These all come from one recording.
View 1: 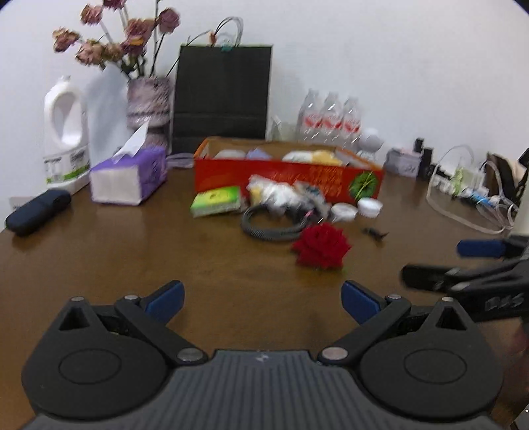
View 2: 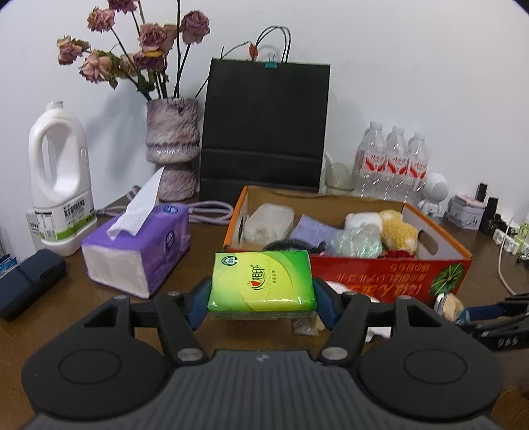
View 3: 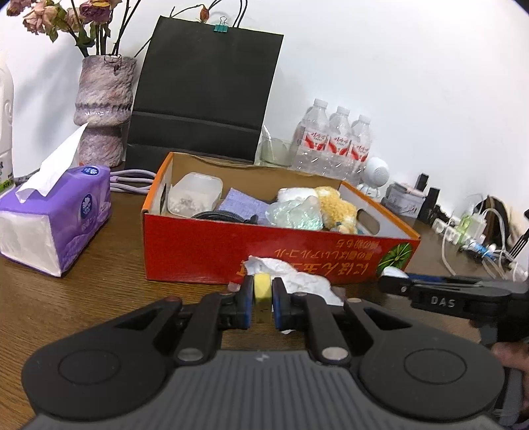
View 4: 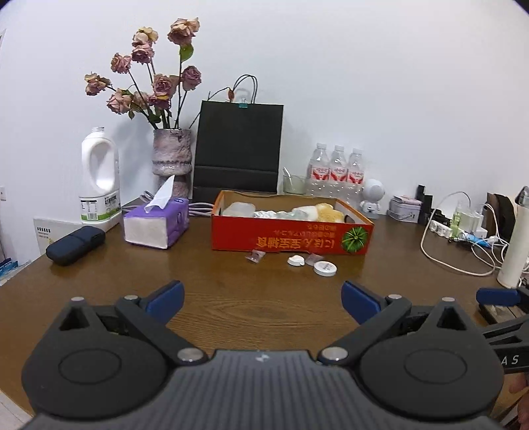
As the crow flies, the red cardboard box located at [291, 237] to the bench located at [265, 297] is 16cm.
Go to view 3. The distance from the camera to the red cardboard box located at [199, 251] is 20cm.
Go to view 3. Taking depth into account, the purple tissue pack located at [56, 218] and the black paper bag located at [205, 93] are 35cm apart.
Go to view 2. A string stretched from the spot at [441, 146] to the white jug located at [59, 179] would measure 87cm.
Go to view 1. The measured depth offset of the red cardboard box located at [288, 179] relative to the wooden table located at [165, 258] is 14cm.
